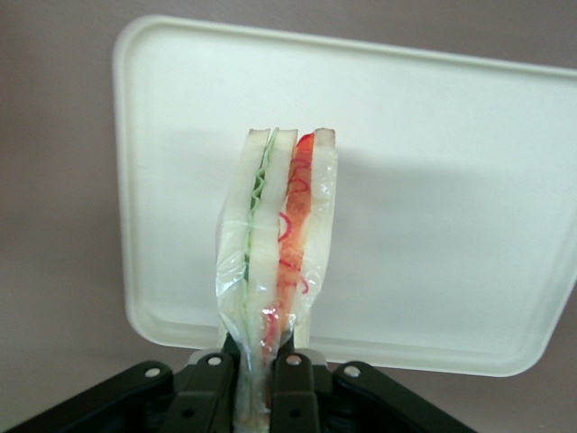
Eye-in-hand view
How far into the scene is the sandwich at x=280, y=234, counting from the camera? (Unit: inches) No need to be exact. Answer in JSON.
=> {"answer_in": 6}
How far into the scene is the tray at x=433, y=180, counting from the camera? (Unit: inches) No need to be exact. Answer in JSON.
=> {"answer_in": 11}
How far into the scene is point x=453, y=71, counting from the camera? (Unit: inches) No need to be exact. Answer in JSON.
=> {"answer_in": 10}
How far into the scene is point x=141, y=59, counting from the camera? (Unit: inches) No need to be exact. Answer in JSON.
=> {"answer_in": 10}
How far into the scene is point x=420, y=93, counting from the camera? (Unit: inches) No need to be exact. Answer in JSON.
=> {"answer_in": 10}
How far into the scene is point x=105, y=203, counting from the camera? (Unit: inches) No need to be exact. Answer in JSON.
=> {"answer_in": 11}
